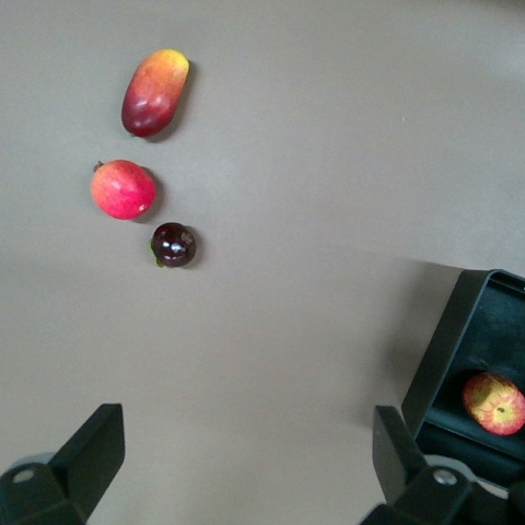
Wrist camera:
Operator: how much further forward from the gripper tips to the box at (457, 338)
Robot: Around 0.327 m to go.
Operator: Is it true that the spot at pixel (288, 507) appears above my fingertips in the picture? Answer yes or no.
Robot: No.
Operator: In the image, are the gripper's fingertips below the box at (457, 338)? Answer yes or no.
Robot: Yes.
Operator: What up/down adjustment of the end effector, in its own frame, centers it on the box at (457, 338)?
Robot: It's 0.050 m down.
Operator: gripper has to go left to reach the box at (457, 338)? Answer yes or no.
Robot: no
